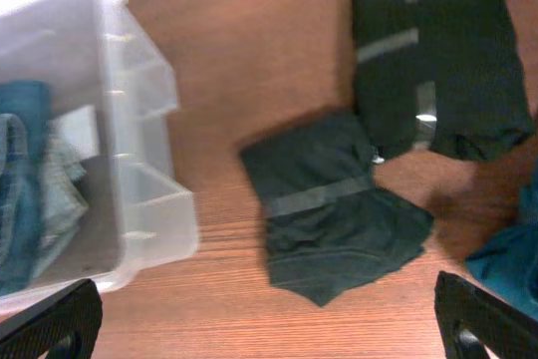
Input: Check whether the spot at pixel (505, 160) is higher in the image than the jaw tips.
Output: yes
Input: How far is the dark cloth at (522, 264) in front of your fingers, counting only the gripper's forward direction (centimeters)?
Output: 10.6cm
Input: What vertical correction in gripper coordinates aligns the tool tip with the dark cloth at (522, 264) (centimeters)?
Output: 7.5cm down
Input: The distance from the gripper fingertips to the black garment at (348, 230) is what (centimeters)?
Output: 18.8cm
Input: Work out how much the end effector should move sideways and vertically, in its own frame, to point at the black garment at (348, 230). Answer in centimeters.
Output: 7.7cm to the right; 7.9cm down
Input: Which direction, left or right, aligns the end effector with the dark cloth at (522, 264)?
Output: right
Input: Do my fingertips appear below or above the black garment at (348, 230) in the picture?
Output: below
